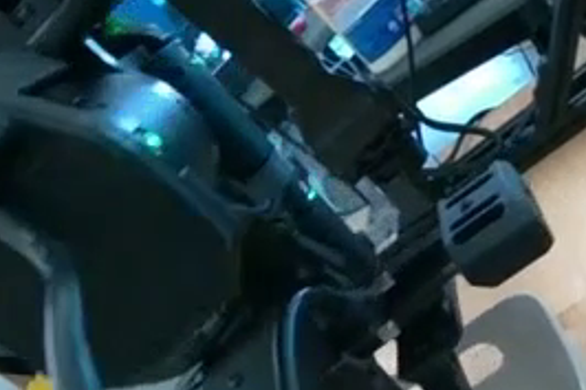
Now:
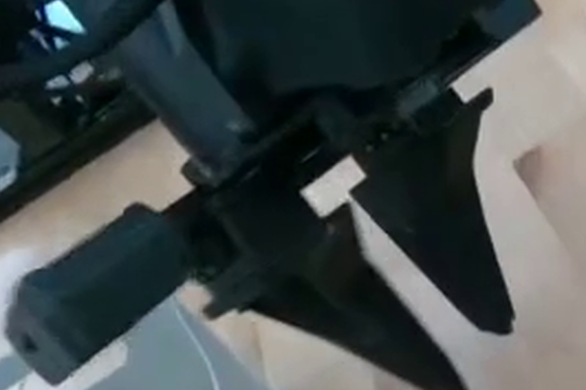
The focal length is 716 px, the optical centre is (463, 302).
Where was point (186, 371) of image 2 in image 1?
[548, 374]
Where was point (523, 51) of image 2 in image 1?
out of view
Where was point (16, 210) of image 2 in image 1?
hidden
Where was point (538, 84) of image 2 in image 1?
out of view
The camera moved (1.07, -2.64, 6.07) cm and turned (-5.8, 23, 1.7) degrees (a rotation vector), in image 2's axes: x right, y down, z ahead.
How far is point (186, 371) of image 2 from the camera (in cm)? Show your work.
Match in image 1: (548, 374)
Lens distortion: small
Without the rotation = (548, 374) rotated by (5.8, -23, -1.7) degrees = (256, 303)
Shift in x = 256 - 186 = 70 px
Pixels from centre = 256 - 463 = -207 px
Depth = (focal length · move right - pixels from centre · move ahead) / shift = (716 · 1.07 - (-207) · 6.07) / 70 = (766.12 - (-1256.49)) / 70 = 2022.61 / 70 = 28.9 cm
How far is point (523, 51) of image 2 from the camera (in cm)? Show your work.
Match in image 1: out of view, so can't triangulate
Estimated depth ≈ 36.9 cm
